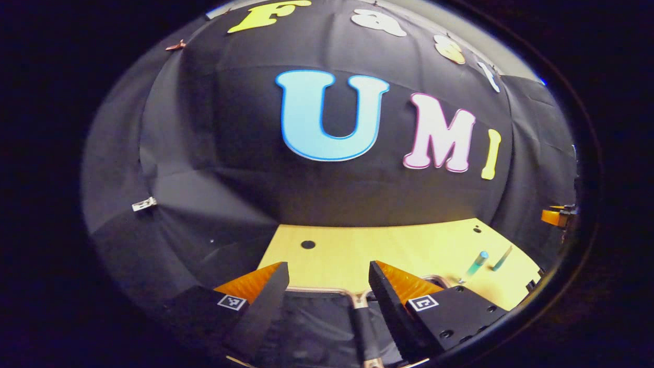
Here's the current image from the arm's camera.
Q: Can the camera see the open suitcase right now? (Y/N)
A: N
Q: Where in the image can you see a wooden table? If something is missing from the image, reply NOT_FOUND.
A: (393, 248)
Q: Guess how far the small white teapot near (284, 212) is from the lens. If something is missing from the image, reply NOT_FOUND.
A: NOT_FOUND
